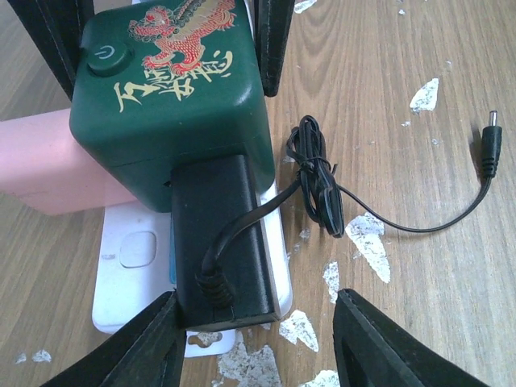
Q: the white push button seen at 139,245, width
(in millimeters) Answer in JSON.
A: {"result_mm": 16}
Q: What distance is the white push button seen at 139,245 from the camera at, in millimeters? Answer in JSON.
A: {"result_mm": 131}
